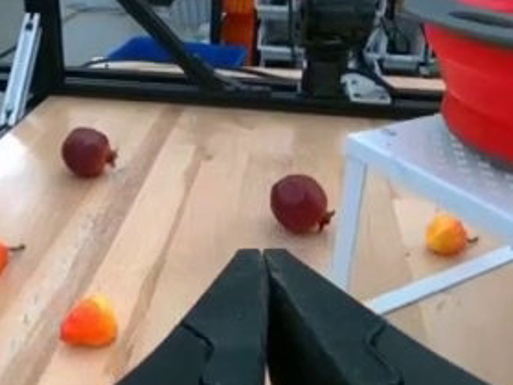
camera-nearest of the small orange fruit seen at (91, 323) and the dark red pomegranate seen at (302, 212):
The small orange fruit.
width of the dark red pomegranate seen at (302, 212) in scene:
0.045 metres.
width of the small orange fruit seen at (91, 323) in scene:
0.031 metres.
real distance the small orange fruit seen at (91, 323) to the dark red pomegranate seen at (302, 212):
0.200 metres.
